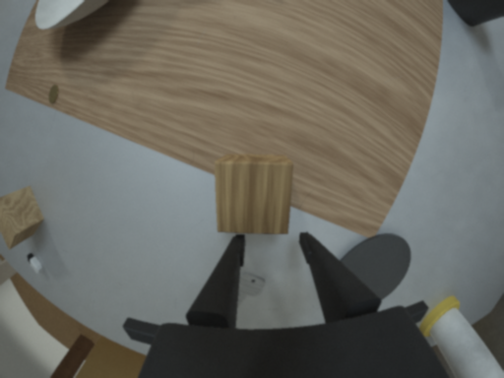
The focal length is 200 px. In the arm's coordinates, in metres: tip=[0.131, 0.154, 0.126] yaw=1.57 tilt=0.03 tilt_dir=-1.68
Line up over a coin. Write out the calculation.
Coin: at (53, 94)
Going straight down, the gripper lands at: (270, 218)
Offset right in the picture: about -0.238 m
Offset up in the picture: about 0.143 m
Picture right, in the arm's axes = (cos(yaw), sin(yaw)) = (cos(1.57), sin(1.57)) = (0.001, 1.000)
Picture up, in the arm's axes = (-sin(yaw), cos(yaw)) = (-1.000, 0.001)
Move = offset right * picture right + offset up * picture up = -0.238 * (0.001, 1.000) + 0.143 * (-1.000, 0.001) = (-0.143, -0.238) m
Goal = tip + move = (0.131, 0.154) + (-0.143, -0.238) = (-0.012, -0.084) m
Length of the move = sqrt((-0.143)^2 + (-0.238)^2) = 0.278 m
Lined up before moving (within 0.02 m)? 0.278 >= 0.02, so no
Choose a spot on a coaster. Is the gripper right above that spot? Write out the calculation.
Coaster: at (380, 262)
Going straight down, the gripper lands at: (270, 218)
Offset right in the picture: about 0.112 m
Offset up in the picture: about -0.051 m
Picture right, in the arm's axes = (cos(yaw), sin(yaw)) = (cos(1.57), sin(1.57)) = (0.001, 1.000)
Picture up, in the arm's axes = (-sin(yaw), cos(yaw)) = (-1.000, 0.001)
Move = offset right * picture right + offset up * picture up = 0.112 * (0.001, 1.000) + (-0.051) * (-1.000, 0.001) = (0.051, 0.112) m
Goal = tip + move = (0.131, 0.154) + (0.051, 0.112) = (0.182, 0.266) m
Length of the move = sqrt(0.051^2 + 0.112^2) = 0.123 m
Lined up (within 0.02 m)? 0.123 >= 0.02, so no
